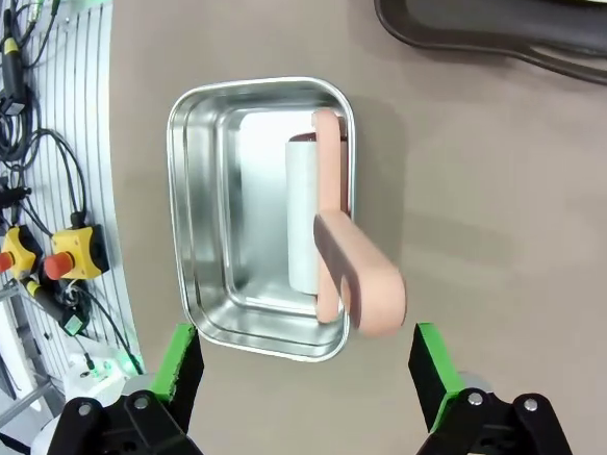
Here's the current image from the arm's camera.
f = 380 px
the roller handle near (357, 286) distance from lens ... 123 millimeters
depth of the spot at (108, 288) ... 586 millimeters
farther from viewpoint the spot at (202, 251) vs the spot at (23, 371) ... The spot at (23, 371)
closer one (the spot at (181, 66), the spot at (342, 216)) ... The spot at (342, 216)
